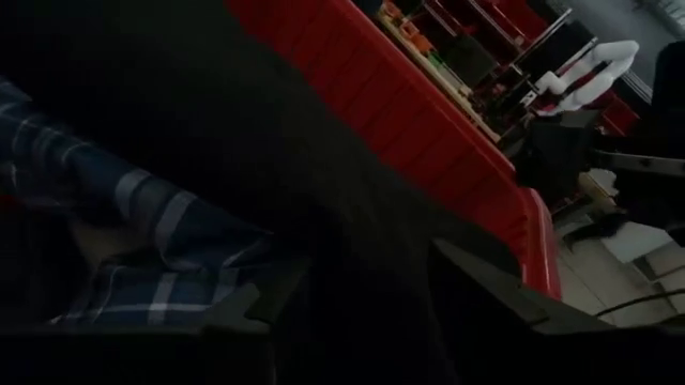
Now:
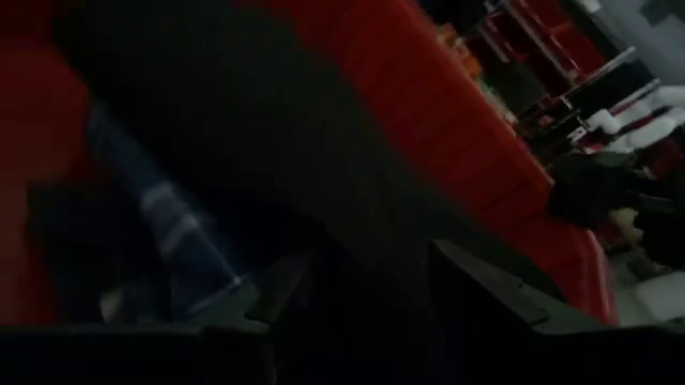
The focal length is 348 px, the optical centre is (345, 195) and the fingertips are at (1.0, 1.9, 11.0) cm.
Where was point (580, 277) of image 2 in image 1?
[523, 235]
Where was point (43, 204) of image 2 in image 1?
out of view
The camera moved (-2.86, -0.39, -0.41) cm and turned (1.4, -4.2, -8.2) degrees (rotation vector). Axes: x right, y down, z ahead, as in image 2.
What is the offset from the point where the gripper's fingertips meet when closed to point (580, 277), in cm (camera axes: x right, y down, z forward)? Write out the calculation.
Match in image 1: (523, 235)
Lens distortion: small
Corrected for the turn = (523, 235) rotated by (-1.4, 4.2, 8.2) degrees = (549, 273)
Shift in x = 549 − 580 = -31 px
Pixels from centre = 549 − 345 = 204 px
Depth = (focal length × move right − pixels from centre × move ahead) / shift = (348 × (-2.86) − 204 × (-0.41)) / (-31) = (-995.28 − (-83.64)) / (-31) = -911.64 / (-31) = 29.4 cm
Right of the camera ≈ 20.2 cm
Down from the camera ≈ 7.0 cm
From the fingertips = (right, down, depth) − fingertips = (20.2, 7.0, 29.4) − (1.0, 1.9, 11.0) = (19.2, 5.1, 18.4) cm
Between the fingers? no
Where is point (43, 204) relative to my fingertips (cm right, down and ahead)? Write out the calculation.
Match in image 1: out of view, so can't triangulate
Estimated depth ≈ 21.3 cm
Right of the camera ≈ -18.7 cm
Down from the camera ≈ 0.6 cm
From the fingertips = (right, down, depth) − fingertips = (-18.7, 0.6, 21.3) − (1.0, 1.9, 11.0) = (-19.7, -1.3, 10.3) cm
Between the fingers? no
